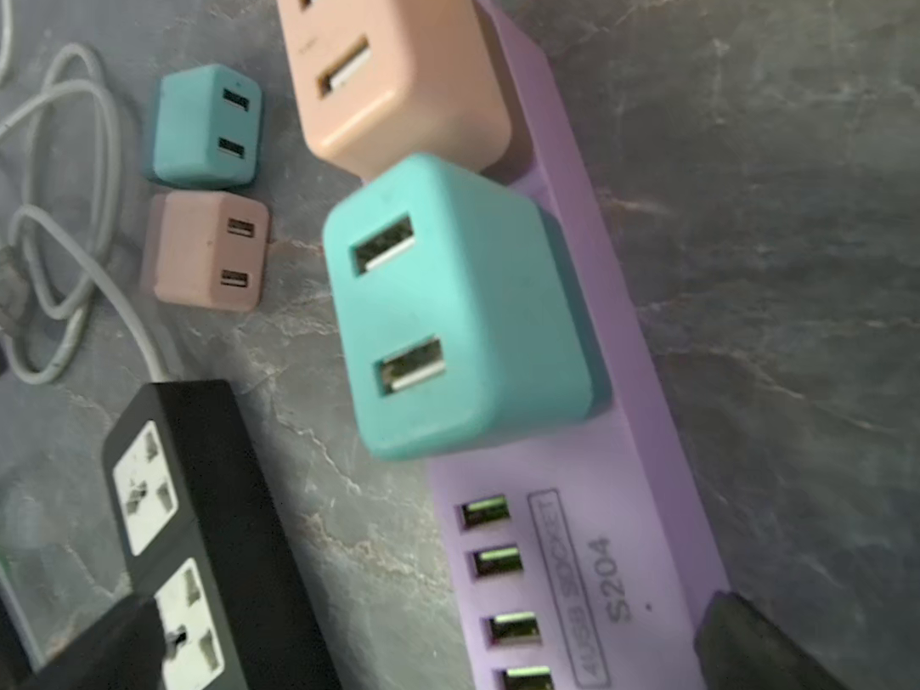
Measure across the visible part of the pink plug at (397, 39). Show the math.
Actual size ≈ 4.0 cm
Opposite edges: (289, 63), (479, 22)
Size in the image = sqrt((479 - 289)^2 + (63 - 22)^2) = 194 px
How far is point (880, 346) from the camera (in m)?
0.111
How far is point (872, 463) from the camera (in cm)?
11.0
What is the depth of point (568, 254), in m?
0.114
